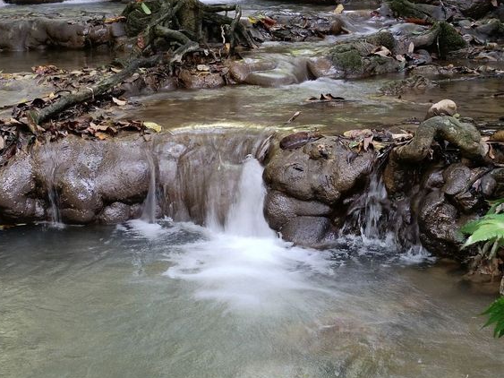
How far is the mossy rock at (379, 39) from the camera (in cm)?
893.8
